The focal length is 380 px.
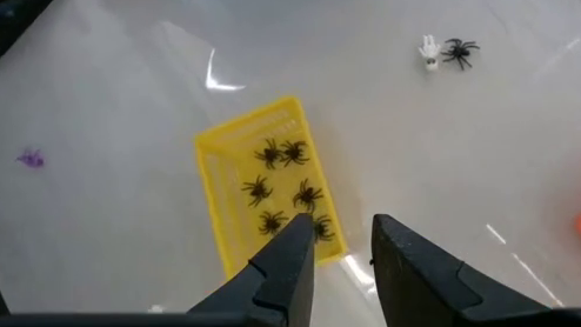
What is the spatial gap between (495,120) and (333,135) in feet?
0.500

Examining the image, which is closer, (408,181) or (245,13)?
(408,181)

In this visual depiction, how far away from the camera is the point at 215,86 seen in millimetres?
446

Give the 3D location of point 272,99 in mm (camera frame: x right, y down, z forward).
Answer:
(-19, -69, 418)

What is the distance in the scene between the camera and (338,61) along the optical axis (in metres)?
0.399

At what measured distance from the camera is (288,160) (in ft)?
1.299

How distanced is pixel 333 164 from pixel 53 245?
1.216ft

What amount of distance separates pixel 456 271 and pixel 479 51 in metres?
0.342

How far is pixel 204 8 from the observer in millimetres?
470

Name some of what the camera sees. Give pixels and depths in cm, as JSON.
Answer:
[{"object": "black spiders", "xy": [308, 195], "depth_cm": 38.3}]

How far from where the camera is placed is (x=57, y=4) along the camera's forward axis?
563mm

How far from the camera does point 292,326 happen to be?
6.0 cm

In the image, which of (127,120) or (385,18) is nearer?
(385,18)

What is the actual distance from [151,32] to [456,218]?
0.419 metres

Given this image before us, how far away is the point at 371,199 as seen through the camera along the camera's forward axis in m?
0.365

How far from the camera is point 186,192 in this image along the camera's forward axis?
1.434ft

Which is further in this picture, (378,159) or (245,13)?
(245,13)

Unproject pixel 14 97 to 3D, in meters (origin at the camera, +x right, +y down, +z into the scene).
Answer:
(-0.387, -0.093, 0.561)
